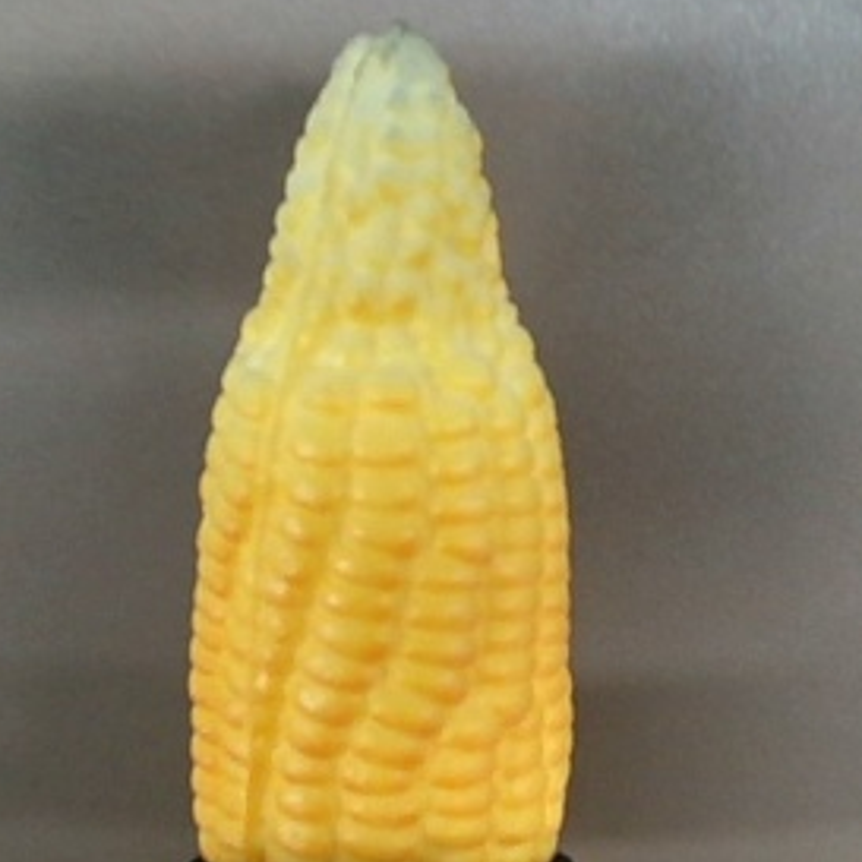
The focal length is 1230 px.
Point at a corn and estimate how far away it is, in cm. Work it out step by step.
Pixel: (380, 696)
Edge pixels: (194, 628), (566, 628)
Span in pixels = 566 - 194 = 372 px
Actual span ~ 4.2 cm
Distance from the camera = focal length * actual span / span in pixels = 1230 * 4.2 / 372 = 13.9 cm
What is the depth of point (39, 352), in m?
0.174
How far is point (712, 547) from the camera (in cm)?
17.8
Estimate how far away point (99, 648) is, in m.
0.189
